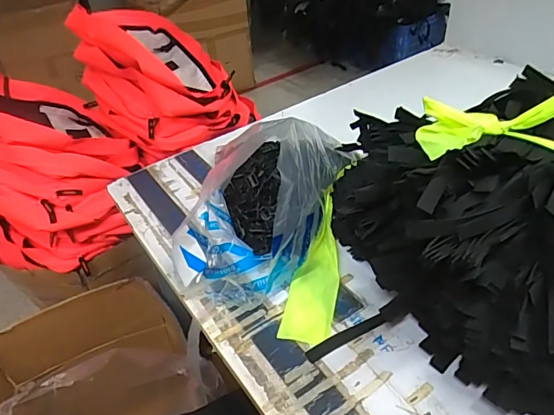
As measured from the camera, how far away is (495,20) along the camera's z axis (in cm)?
105.2

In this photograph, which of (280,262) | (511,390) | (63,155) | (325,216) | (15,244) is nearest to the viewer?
(511,390)

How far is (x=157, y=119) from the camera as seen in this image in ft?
3.236

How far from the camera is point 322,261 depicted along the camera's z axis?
0.584 m

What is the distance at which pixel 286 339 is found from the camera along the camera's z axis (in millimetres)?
499

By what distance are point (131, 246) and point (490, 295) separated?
2.750ft

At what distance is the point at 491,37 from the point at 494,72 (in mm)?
84

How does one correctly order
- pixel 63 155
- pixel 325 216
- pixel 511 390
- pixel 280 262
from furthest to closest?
pixel 63 155, pixel 325 216, pixel 280 262, pixel 511 390

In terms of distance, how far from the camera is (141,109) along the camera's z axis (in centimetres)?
98.2

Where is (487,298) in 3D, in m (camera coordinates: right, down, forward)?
(0.194, 0.084, 0.417)

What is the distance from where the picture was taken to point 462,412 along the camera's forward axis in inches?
16.94

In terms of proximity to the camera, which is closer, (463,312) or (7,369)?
(463,312)

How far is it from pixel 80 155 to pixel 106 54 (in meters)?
0.237

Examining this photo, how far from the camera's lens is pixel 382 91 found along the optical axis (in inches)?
41.98

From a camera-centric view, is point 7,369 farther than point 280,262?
Yes

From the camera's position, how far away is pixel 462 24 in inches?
43.08

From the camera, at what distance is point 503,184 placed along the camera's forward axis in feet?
1.397

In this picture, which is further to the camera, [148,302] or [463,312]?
[148,302]

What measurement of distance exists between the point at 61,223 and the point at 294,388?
63.6 cm

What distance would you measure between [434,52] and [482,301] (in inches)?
34.75

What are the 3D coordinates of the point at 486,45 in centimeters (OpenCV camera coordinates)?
(49.8, -38.6, 108.4)

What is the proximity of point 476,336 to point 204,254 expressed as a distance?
319 millimetres

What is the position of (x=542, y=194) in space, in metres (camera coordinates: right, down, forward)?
(0.232, -0.011, 0.399)
